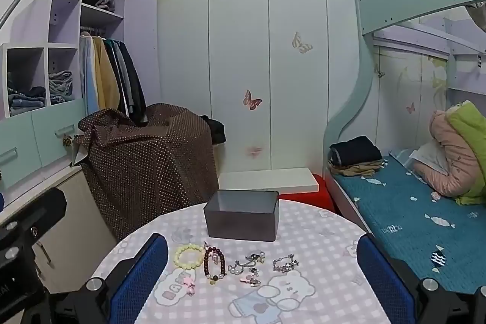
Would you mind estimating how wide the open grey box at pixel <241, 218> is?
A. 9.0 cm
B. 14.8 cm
B
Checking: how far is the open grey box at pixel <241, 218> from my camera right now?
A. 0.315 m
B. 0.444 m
B
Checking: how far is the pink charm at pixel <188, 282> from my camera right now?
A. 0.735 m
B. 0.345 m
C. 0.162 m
B
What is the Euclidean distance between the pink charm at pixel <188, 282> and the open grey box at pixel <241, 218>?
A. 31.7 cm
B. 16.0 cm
B
